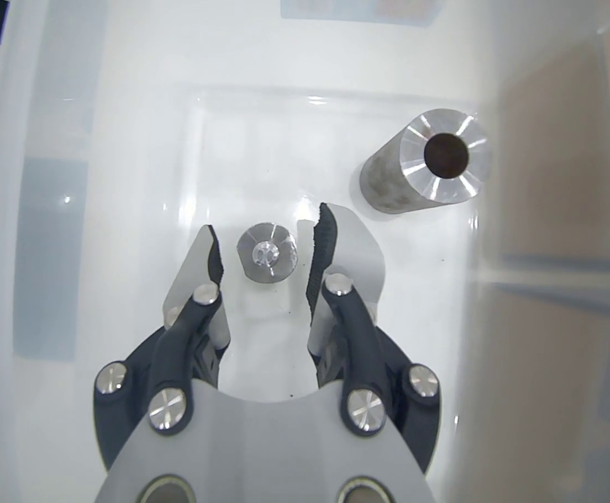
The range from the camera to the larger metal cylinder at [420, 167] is 10.2 centimetres.
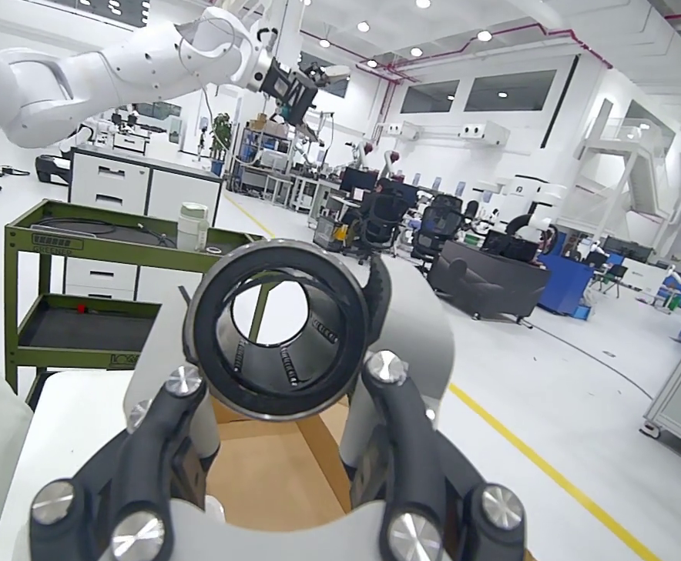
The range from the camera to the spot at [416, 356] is 9.9 centimetres.
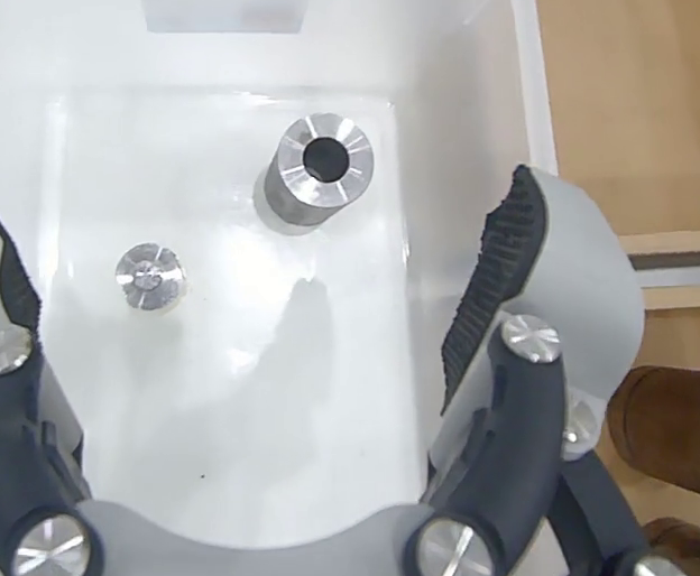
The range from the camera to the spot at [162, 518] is 23.4 centimetres.
